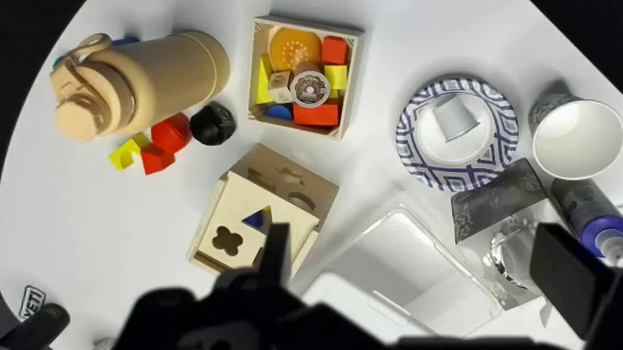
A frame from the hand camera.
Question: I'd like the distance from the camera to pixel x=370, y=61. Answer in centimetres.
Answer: 59.5 centimetres.

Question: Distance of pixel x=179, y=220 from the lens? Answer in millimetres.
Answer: 762 millimetres.

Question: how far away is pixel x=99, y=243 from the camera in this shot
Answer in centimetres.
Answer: 82.1 centimetres.

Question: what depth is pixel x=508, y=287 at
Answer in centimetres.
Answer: 53.8 centimetres.

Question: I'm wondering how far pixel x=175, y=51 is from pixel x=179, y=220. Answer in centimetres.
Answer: 31.9 centimetres.

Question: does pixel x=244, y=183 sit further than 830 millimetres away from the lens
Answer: No.

